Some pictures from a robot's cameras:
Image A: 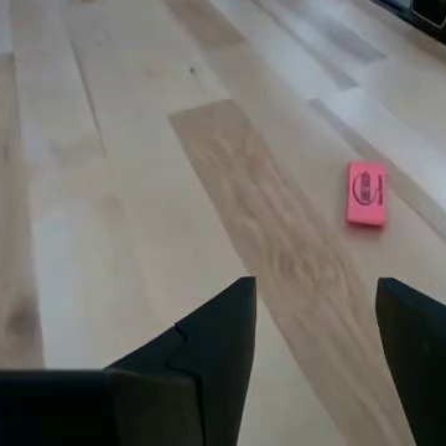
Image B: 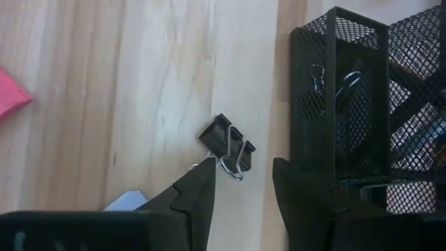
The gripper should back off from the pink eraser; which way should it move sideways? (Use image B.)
right

